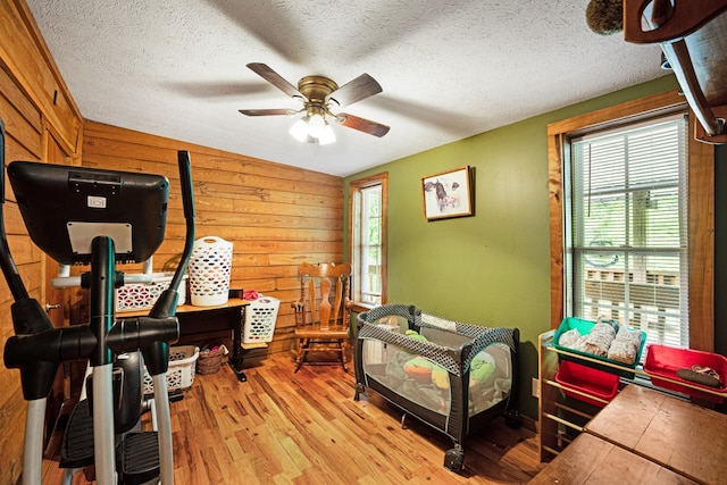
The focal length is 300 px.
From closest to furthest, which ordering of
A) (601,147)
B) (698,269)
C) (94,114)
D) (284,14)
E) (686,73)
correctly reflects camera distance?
(686,73)
(284,14)
(698,269)
(601,147)
(94,114)

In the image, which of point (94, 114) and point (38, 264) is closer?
point (38, 264)

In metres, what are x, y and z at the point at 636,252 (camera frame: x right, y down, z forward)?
(1.64, 0.06, 1.81)

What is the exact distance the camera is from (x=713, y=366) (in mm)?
1449

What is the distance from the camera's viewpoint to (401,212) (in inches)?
129

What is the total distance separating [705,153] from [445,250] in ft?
5.53

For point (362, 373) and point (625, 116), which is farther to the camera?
point (362, 373)

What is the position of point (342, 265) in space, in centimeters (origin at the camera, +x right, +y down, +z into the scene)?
(-24, 26, 340)

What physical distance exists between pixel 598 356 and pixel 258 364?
9.64ft

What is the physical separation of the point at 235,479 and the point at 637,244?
2.66m

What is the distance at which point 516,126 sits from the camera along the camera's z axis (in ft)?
7.55

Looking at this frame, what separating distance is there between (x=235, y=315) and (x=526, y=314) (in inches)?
100

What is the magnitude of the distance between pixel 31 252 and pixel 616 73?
10.8 feet

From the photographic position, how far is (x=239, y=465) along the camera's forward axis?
1747 millimetres

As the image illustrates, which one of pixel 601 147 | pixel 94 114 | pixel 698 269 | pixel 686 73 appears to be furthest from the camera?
pixel 94 114

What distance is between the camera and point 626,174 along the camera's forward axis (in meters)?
1.86

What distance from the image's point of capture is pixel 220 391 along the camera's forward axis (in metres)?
2.59

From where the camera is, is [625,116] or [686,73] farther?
[625,116]

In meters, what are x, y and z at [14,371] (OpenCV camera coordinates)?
(-1.61, 0.60, 1.39)

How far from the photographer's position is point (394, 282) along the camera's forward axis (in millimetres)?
3338

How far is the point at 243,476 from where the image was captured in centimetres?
166

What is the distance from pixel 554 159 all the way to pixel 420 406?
189cm

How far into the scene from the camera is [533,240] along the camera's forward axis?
218cm
